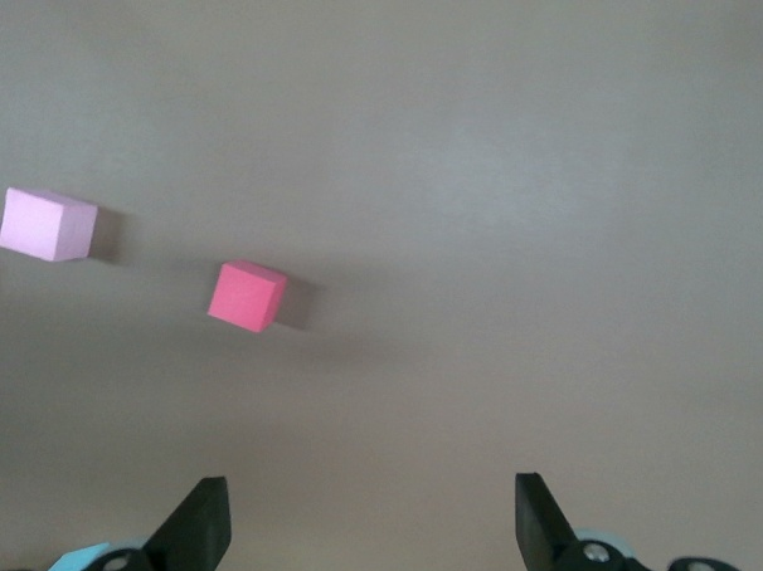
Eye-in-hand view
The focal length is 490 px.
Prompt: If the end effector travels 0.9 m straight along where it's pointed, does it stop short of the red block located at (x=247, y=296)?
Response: no

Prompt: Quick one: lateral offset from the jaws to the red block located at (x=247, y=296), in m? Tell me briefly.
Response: About 0.159 m to the left, I think.

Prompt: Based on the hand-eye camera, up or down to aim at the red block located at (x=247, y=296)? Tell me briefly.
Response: Nudge it up.

